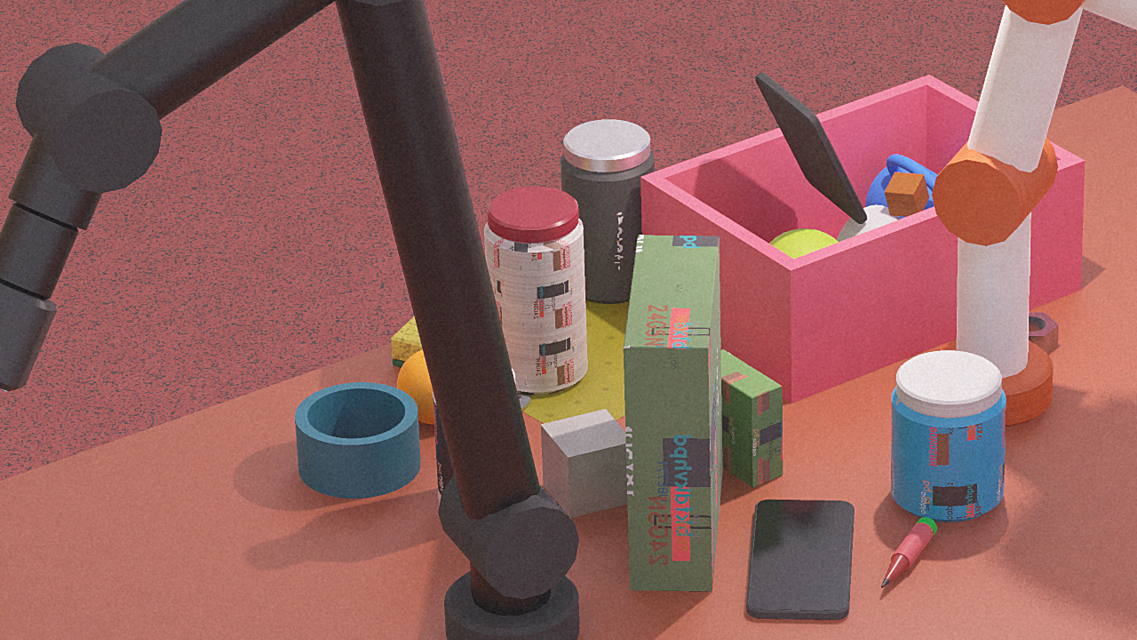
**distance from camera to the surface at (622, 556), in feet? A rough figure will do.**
From the viewpoint of this photo, the surface at (622, 556) is 11 feet away.

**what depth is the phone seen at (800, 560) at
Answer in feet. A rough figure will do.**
The image puts the phone seen at (800, 560) at a depth of 11 feet.

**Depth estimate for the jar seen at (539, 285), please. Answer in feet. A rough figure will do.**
The jar seen at (539, 285) lies at roughly 11 feet from the camera.

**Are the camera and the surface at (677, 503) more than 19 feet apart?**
No.

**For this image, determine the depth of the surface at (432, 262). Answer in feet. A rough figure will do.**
The image puts the surface at (432, 262) at a depth of 10 feet.

